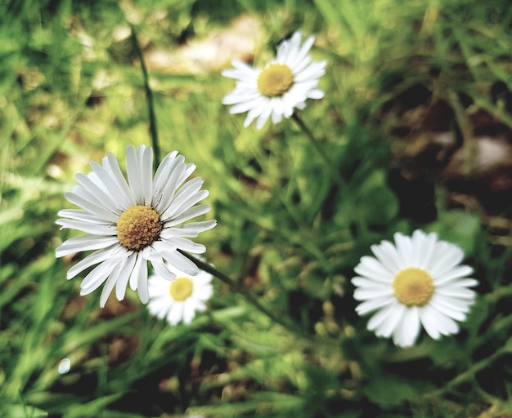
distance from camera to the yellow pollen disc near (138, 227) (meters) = 0.107
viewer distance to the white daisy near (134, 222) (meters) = 0.107
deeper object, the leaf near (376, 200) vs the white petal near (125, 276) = leaf
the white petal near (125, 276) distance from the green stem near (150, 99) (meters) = 0.050
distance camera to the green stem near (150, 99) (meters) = 0.142
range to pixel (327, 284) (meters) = 0.149
